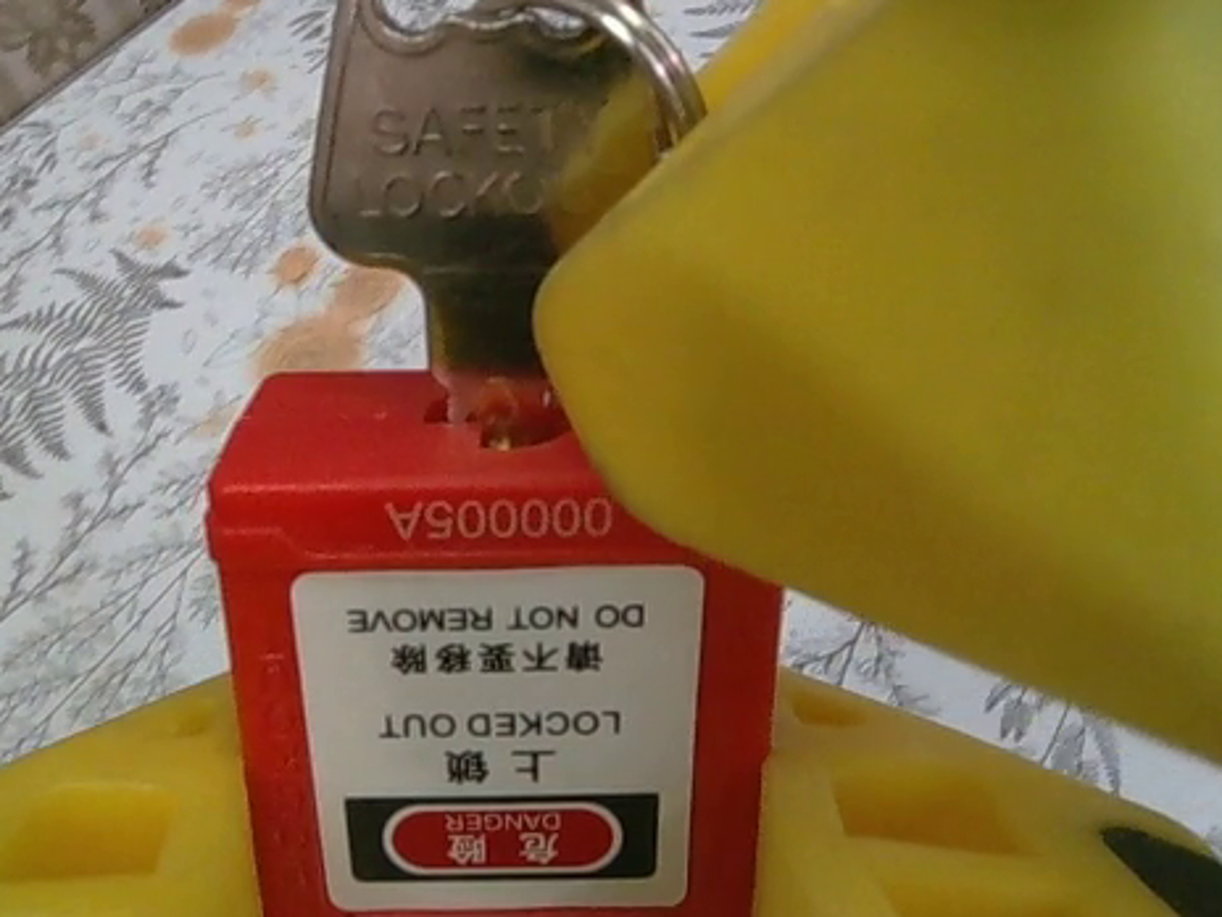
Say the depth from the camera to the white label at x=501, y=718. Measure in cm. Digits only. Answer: 7.0
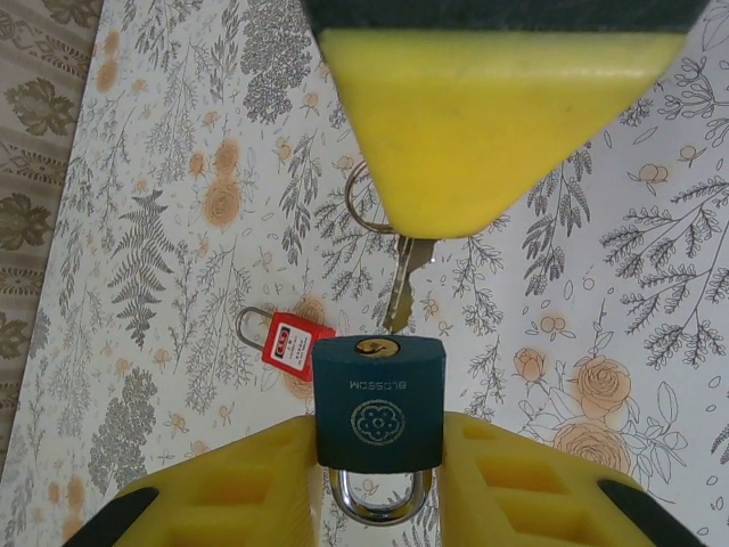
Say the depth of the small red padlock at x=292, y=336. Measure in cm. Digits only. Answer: 31.9
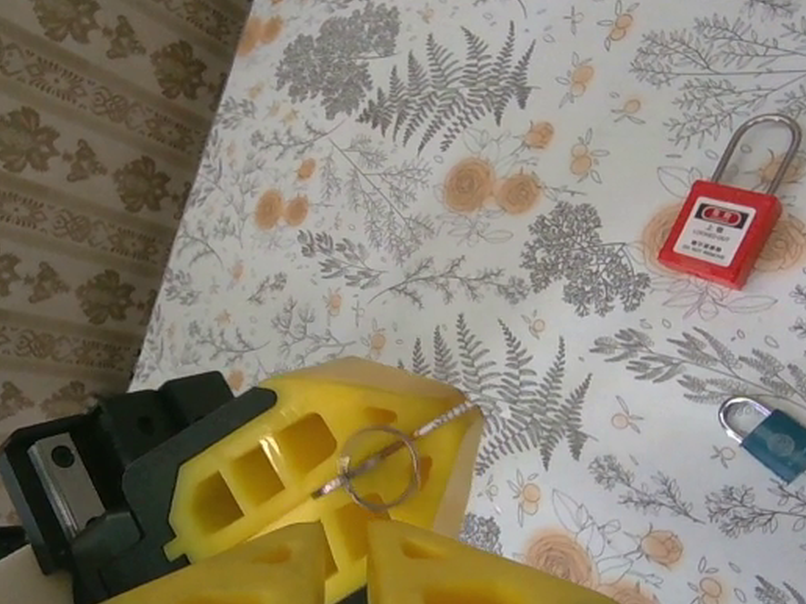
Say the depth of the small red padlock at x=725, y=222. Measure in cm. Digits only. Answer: 29.7
